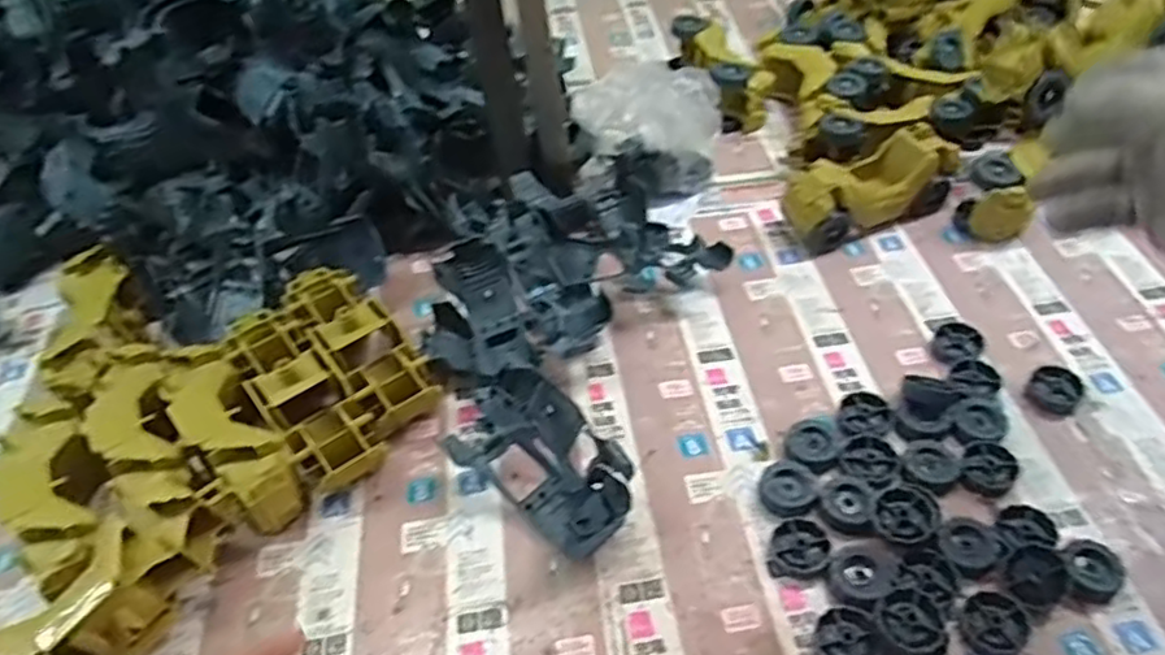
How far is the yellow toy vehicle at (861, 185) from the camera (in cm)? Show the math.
Edges: (784, 219), (959, 153)
Physical span ~ 16.5 cm
Apparent span = sqrt((959 - 784)**2 + (219 - 153)**2) = 187 px
Focal length ~ 780 px
Depth = focal length * physical span / apparent span = 780 * 16.5 / 187 = 68.8 cm
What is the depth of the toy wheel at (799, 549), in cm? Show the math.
Edges: (766, 549), (831, 549)
Physical span ~ 4.1 cm
Apparent span = 831 - 766 = 65 px
Depth = focal length * physical span / apparent span = 780 * 4.1 / 65 = 49.2 cm
